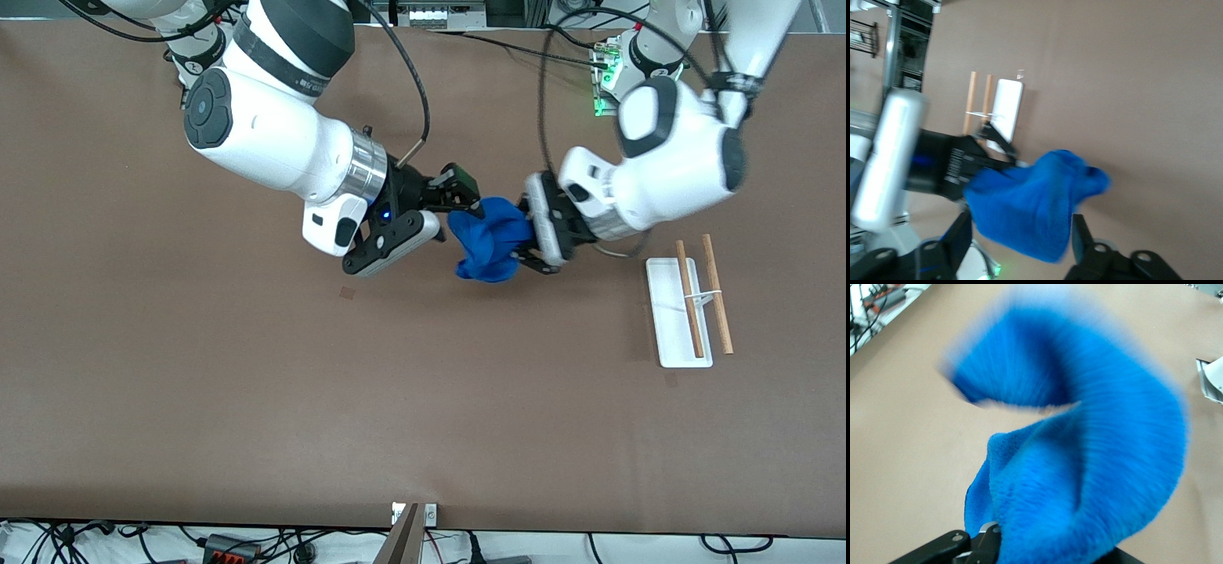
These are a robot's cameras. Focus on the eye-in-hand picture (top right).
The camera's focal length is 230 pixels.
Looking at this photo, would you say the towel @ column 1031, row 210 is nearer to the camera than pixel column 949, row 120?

Yes.

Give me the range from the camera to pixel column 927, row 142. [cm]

Around 22.3 centimetres.

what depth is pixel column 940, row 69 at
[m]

About 1.036 metres from the camera.

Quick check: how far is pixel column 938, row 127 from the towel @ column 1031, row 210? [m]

0.996 metres or so.

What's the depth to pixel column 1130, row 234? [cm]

49.9 centimetres.

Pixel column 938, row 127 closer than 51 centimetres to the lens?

No.

